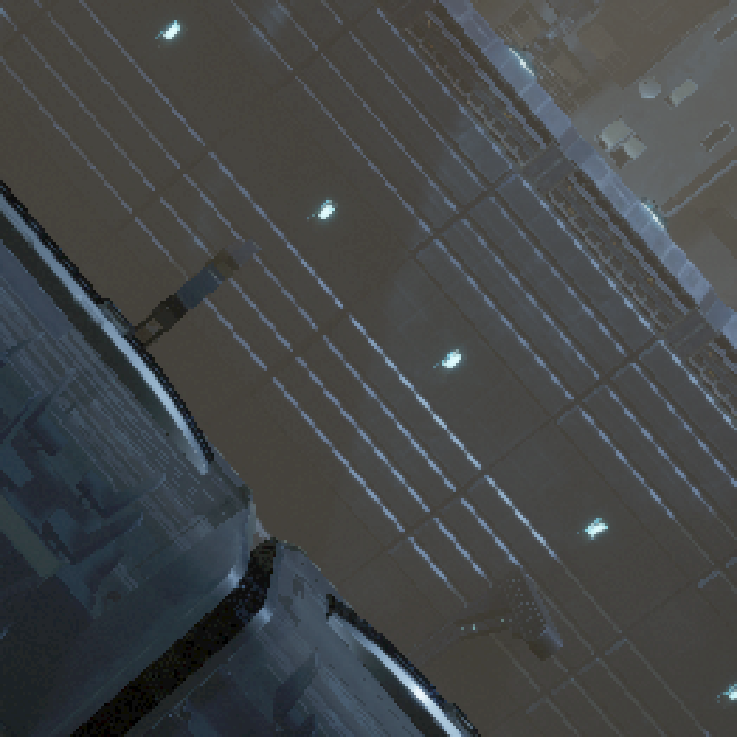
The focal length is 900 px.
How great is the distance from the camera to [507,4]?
35832mm

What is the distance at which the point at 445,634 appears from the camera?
27080mm

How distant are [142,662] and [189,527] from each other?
13453 mm

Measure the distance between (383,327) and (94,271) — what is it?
8.47 meters

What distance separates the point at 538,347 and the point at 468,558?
250 inches

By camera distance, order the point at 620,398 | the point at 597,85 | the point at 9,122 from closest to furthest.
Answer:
the point at 9,122
the point at 620,398
the point at 597,85

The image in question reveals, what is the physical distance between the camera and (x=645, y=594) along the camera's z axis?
90.6 ft

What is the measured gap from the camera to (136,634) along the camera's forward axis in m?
9.26

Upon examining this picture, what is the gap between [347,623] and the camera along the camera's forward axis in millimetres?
9654

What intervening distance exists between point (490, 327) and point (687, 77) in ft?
58.7

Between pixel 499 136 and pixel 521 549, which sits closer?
pixel 499 136

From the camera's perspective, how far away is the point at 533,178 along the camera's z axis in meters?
25.3

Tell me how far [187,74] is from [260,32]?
2.36 meters

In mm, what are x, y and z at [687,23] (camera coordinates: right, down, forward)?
(13829, -15410, 40357)

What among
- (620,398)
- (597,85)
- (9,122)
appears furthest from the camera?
(597,85)

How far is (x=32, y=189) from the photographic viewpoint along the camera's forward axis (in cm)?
2448

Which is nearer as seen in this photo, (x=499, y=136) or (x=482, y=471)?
(x=499, y=136)

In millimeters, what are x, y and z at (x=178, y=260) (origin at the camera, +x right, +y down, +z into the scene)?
(-5473, -3167, 24936)

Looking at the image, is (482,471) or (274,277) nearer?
(274,277)

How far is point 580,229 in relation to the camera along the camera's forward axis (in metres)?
25.7

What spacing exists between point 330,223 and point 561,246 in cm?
630

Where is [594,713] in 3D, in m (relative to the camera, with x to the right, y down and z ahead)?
(6.12, 9.47, 28.04)

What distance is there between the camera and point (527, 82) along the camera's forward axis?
2518cm
